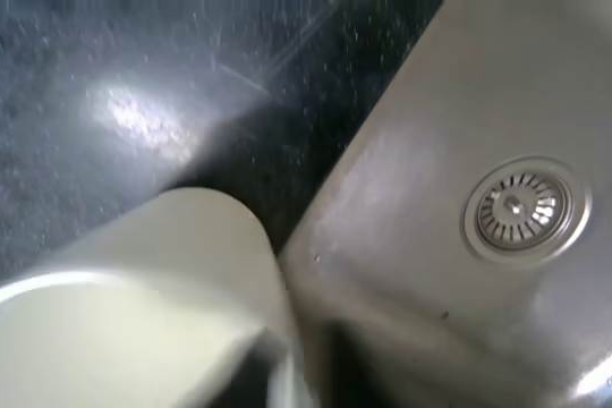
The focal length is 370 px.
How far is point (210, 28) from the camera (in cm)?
12.1
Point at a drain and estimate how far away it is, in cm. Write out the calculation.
Position in the image: (528, 204)
Endpoints: (466, 210), (588, 210)
Size in pixels = 588 - 466 = 122 px
Actual size ≈ 10.6 cm
Distance = focal length · actual size / size in pixels = 370 · 10.6 / 122 = 32.1 cm
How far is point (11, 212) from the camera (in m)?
0.151
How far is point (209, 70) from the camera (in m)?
0.127
